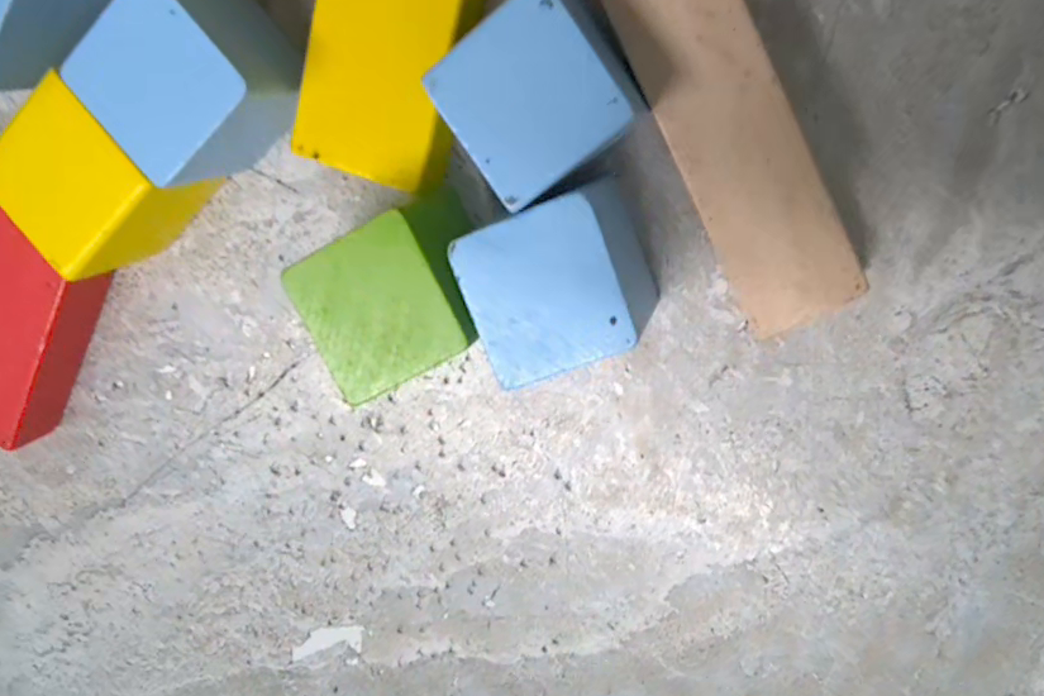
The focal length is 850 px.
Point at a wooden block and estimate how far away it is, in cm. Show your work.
Position in the image: (678, 13)
Edges: (674, 157), (789, 105)
Span in the image = √((789 - 674)² + (157 - 105)²) = 126 px
True span ≈ 2.4 cm
Distance from the camera = focal length · true span / span in the image = 850 · 2.4 / 126 = 16.2 cm
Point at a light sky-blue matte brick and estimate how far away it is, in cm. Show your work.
Position in the image: (180, 70)
Edges: (115, 138), (262, 11)
Span in the image = √((262 - 115)² + (138 - 11)²) = 194 px
True span ≈ 3.9 cm
Distance from the camera = focal length · true span / span in the image = 850 · 3.9 / 194 = 17.1 cm
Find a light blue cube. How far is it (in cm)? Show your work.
Position in the image: (552, 271)
Edges: (527, 210), (589, 362)
Span in the image = √((589 - 527)² + (362 - 210)²) = 164 px
True span ≈ 3.0 cm
Distance from the camera = focal length · true span / span in the image = 850 · 3.0 / 164 = 15.5 cm
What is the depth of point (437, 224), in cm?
17.6
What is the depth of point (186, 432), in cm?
21.8
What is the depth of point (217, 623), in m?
0.230
